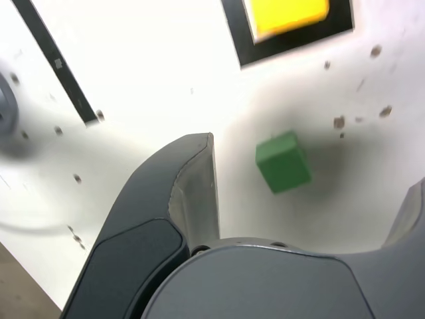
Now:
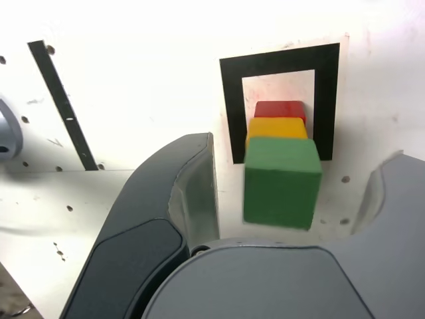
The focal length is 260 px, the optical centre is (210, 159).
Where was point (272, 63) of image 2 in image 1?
out of view
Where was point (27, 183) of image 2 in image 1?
[30, 159]
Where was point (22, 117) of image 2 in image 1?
[13, 78]
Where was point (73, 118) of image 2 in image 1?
[63, 63]
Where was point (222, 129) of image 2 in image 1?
[222, 30]
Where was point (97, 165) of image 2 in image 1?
[96, 113]
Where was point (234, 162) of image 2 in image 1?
[242, 70]
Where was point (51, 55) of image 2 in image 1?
out of view
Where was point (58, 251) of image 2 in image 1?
[74, 237]
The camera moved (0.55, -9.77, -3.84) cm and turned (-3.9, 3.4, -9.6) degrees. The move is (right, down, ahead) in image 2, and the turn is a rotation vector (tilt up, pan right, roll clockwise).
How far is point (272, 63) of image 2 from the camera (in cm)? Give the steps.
Same point in image 1: out of view, so can't triangulate
Depth by eye: about 22.0 cm
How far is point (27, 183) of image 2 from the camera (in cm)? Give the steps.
Same point in image 1: (30, 159)
Lens distortion: small
With the camera's turn undone = (30, 159) rotated by (3.9, -3.4, 9.6) degrees = (9, 108)
Parallax in y = 108 - 183 = -75 px
Pixels from centre = 108 - 159 = -51 px
Depth = (focal length * move down - pixels from centre * move ahead) / parallax = (260 * (-9.77) - (-51) * (-3.84)) / (-75) = (-2540.2 - 195.84) / (-75) = -2736.04 / (-75) = 36.5 cm
